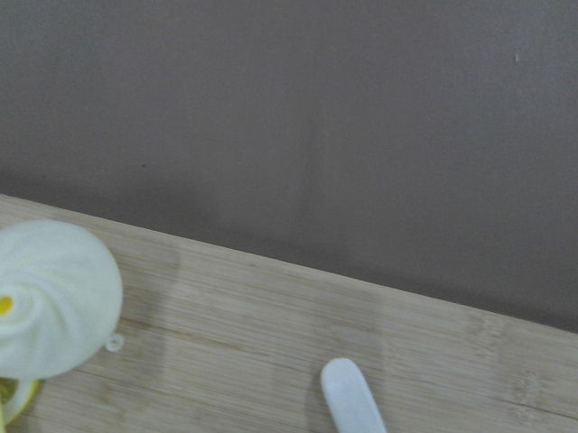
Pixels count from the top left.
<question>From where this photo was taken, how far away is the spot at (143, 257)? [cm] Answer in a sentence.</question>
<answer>The estimated depth of the spot at (143, 257) from the camera is 17.7 cm.</answer>
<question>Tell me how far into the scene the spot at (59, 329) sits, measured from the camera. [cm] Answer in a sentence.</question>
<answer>The distance between the camera and the spot at (59, 329) comes out to 14.1 cm.</answer>
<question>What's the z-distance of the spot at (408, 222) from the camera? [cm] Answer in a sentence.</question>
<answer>The spot at (408, 222) lies at roughly 19.5 cm from the camera.</answer>
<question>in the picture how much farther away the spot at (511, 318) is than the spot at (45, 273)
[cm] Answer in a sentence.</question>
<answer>Measured from the camera, the spot at (511, 318) sits behind the spot at (45, 273) by 4.0 cm.</answer>
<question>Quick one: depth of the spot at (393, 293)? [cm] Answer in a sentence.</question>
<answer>The range from the camera to the spot at (393, 293) is 17.9 cm.</answer>
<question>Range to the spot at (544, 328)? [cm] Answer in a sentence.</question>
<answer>The camera sees the spot at (544, 328) at a depth of 17.9 cm.</answer>
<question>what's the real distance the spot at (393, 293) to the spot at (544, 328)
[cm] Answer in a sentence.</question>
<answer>Going straight from the spot at (393, 293) to the spot at (544, 328) covers 6.6 cm.</answer>
